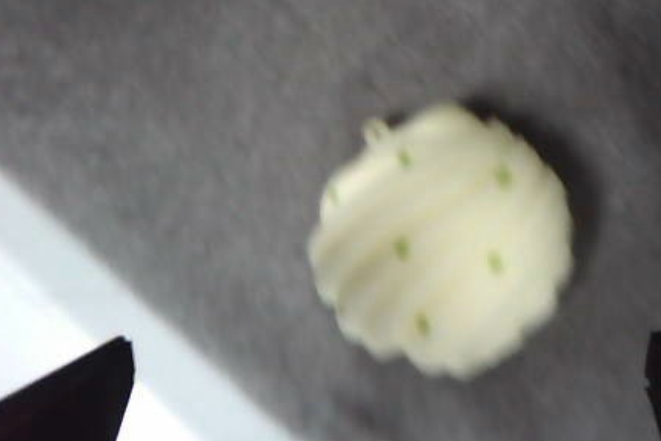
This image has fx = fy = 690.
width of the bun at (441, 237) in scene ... 6 centimetres
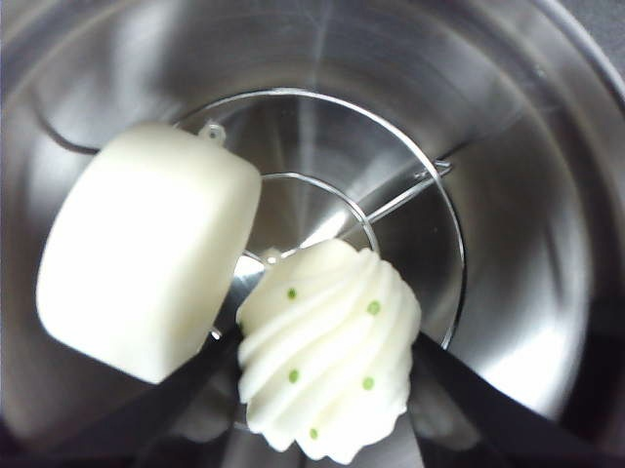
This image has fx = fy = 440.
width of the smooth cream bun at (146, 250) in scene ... 4 centimetres
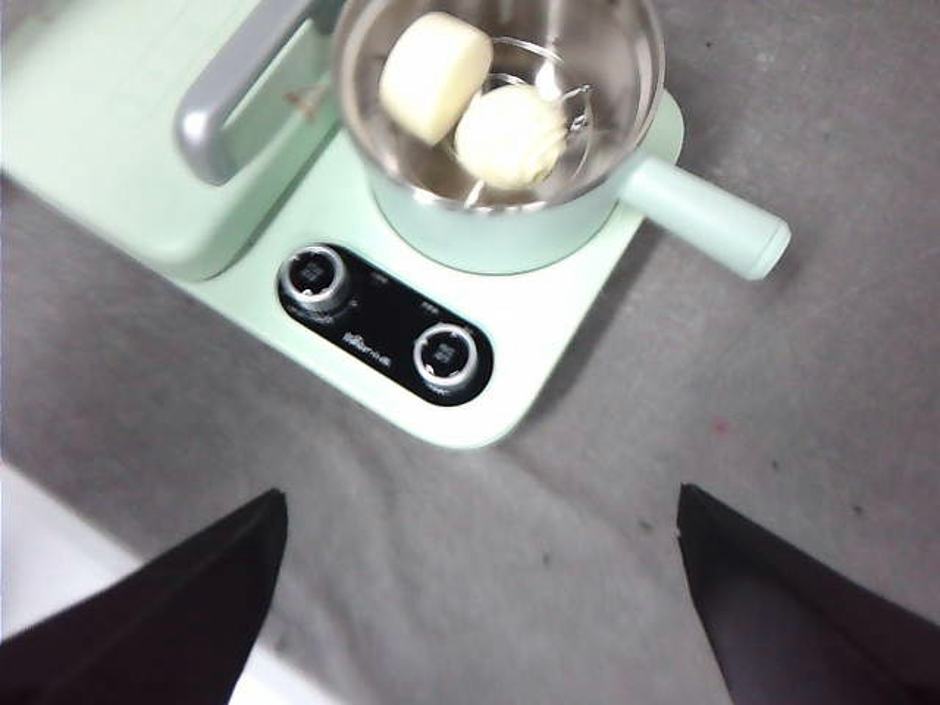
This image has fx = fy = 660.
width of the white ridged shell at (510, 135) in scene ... 5 centimetres
